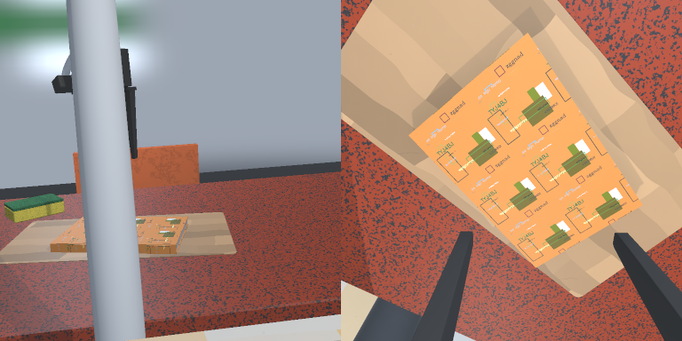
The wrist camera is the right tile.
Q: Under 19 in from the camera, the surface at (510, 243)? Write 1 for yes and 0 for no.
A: 1
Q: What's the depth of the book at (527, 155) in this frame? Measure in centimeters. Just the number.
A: 25.4
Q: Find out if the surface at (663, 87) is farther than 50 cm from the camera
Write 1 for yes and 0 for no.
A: 0
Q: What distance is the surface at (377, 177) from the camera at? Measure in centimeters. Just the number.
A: 28.1
